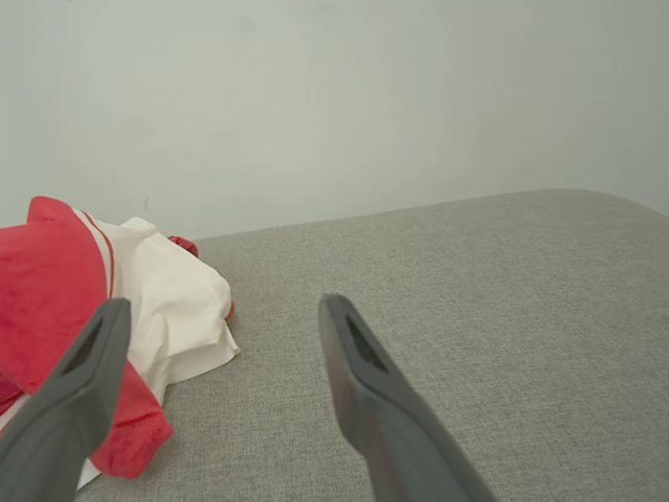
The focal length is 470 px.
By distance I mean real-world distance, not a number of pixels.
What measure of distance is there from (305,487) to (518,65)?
567 mm

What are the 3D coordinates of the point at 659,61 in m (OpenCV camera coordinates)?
(0.376, -0.219, 0.636)

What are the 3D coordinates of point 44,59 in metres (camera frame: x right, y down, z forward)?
(-0.335, -0.228, 0.514)

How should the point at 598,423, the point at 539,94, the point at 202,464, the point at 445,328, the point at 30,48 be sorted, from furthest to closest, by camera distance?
1. the point at 539,94
2. the point at 30,48
3. the point at 445,328
4. the point at 598,423
5. the point at 202,464

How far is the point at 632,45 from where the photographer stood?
24.56 inches

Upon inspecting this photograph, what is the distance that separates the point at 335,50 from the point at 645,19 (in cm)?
35.3

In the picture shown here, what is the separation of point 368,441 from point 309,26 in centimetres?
55.6

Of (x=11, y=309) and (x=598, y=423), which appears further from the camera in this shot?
(x=598, y=423)

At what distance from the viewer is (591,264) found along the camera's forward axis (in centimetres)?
36.3

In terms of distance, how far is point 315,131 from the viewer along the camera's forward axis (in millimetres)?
601

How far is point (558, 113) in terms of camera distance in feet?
2.107

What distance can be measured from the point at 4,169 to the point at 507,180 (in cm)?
65.0

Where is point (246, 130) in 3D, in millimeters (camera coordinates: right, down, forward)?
(-109, -149, 585)

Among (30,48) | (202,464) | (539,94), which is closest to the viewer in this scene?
(202,464)

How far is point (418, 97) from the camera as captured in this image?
607 millimetres

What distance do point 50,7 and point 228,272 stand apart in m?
0.392

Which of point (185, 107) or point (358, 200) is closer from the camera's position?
point (185, 107)

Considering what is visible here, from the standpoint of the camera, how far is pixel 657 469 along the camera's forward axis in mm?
211

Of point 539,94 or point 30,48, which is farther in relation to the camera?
point 539,94

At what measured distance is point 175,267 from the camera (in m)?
0.282

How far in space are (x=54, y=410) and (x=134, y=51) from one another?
0.560 meters

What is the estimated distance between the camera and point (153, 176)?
1.916 feet

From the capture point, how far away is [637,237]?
15.91 inches
